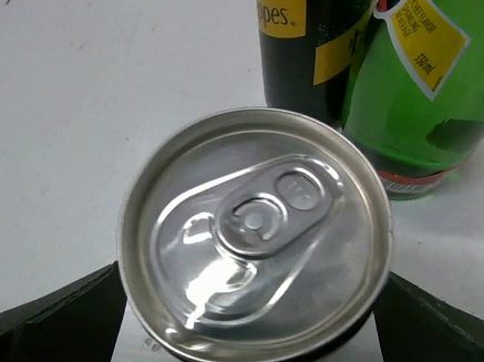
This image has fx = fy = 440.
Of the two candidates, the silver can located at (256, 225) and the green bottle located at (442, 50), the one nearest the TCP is the silver can.
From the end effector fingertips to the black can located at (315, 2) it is 113 millimetres.
